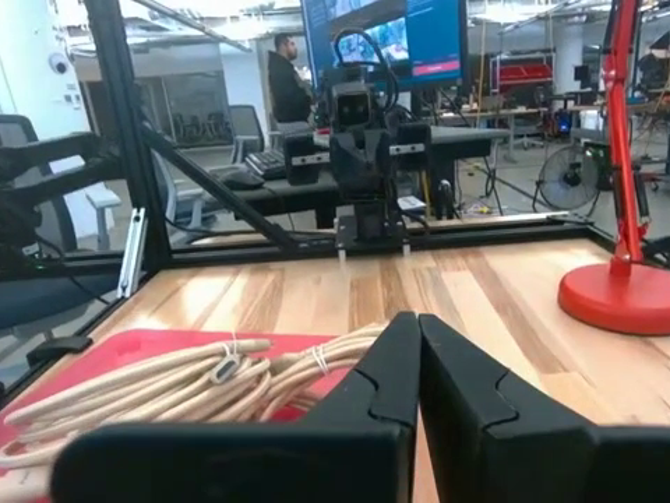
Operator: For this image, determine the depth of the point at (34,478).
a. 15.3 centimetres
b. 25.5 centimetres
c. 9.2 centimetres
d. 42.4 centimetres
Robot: b. 25.5 centimetres
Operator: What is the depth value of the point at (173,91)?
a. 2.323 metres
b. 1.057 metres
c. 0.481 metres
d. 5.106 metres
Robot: d. 5.106 metres
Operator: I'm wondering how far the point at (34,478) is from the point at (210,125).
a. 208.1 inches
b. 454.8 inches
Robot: a. 208.1 inches
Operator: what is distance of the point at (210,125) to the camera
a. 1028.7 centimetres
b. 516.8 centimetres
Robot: b. 516.8 centimetres
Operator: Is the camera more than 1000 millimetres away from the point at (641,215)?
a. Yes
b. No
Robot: b. No
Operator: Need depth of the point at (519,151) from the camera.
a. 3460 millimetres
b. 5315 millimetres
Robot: b. 5315 millimetres
